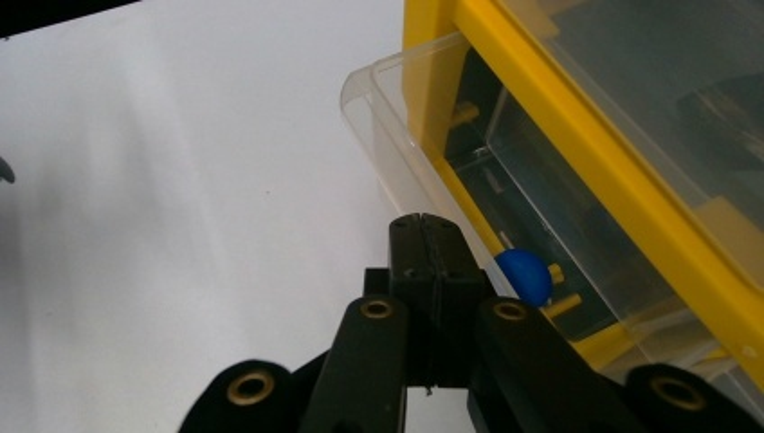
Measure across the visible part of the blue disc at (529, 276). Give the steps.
True size ≈ 2.6 cm
Edge pixels: (512, 249), (546, 302)
Size in the image = √((546 - 512)² + (302 - 249)²) = 63 px
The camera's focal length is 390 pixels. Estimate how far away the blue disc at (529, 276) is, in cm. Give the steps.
Distance from the camera = focal length · true size / size in the image = 390 · 2.6 / 63 = 16.1 cm
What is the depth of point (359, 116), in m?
0.10
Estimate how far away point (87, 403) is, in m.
0.18
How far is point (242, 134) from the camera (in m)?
0.24
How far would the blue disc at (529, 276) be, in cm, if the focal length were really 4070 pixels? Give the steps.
Distance from the camera = focal length · true size / size in the image = 4070 · 2.6 / 63 = 168.0 cm
